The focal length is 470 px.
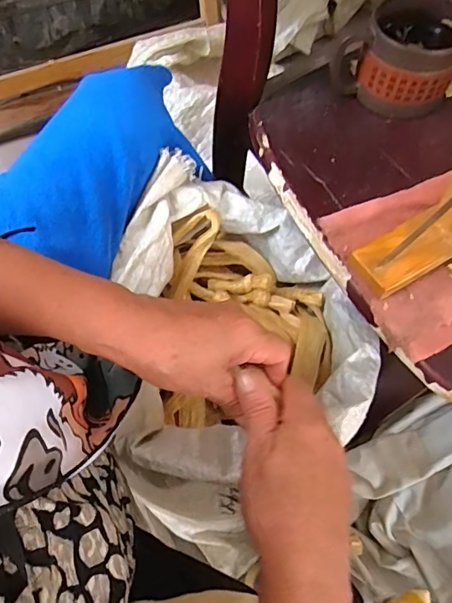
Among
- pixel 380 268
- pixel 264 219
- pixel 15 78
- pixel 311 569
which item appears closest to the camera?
pixel 311 569

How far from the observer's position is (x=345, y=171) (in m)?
0.495

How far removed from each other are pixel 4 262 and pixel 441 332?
341mm

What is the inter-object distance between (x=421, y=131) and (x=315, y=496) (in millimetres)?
417

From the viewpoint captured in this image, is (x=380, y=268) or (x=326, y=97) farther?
(x=326, y=97)

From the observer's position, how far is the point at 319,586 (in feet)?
0.785

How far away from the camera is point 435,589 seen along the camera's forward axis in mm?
545

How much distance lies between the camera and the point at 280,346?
1.065ft

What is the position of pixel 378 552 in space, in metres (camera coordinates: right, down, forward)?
(0.190, 0.312, 0.585)

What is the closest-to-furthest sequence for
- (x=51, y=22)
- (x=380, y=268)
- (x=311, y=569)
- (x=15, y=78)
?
(x=311, y=569) < (x=380, y=268) < (x=15, y=78) < (x=51, y=22)

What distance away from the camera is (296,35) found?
1.140m

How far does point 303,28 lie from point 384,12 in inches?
28.37

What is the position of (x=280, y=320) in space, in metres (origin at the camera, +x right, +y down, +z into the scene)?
(0.061, 0.022, 0.534)

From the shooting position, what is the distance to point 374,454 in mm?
574

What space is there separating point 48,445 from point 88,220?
0.881 feet

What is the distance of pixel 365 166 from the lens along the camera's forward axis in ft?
1.623

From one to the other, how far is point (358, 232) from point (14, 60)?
108.4cm

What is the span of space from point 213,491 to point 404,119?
0.452 metres

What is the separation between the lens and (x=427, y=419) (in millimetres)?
585

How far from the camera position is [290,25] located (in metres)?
1.116

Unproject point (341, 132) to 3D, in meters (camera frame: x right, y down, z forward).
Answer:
(0.123, -0.179, 0.524)

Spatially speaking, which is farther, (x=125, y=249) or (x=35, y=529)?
(x=125, y=249)

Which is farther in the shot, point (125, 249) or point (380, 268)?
point (125, 249)
